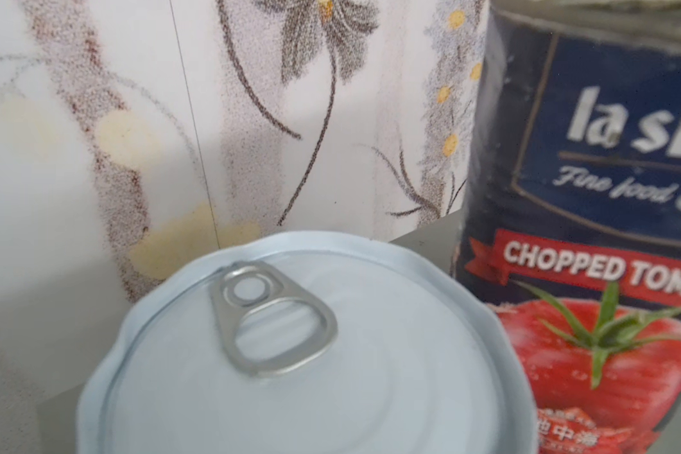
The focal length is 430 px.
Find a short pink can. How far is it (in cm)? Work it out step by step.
Pixel: (307, 412)
Edge pixels: (77, 439), (536, 439)
Apparent size = 536 - 77 = 459 px
Actual size ≈ 6.9 cm
Distance = focal length × actual size / apparent size = 430 × 6.9 / 459 = 6.5 cm
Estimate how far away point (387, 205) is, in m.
0.384
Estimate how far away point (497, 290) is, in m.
0.105
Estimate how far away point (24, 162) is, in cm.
21.6
